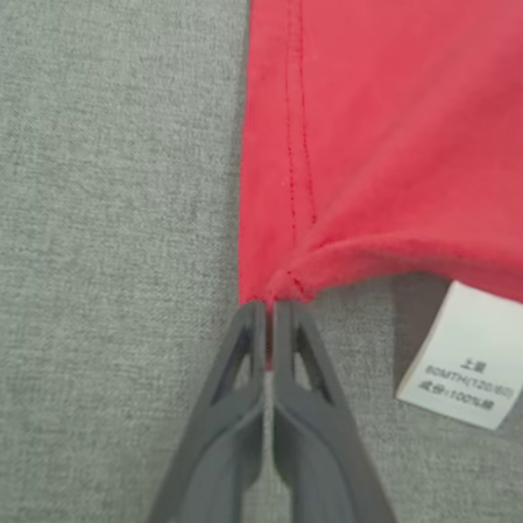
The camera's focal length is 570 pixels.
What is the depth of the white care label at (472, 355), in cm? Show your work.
Actual span ≈ 2.9 cm
Endpoints: (451, 417), (494, 295)
Span in the image = √((494 - 451)² + (417 - 295)²) = 129 px
Depth = focal length · actual span / span in the image = 570 · 2.9 / 129 = 12.8 cm
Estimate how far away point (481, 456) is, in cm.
12.7
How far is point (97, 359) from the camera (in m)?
0.119
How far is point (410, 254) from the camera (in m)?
0.122
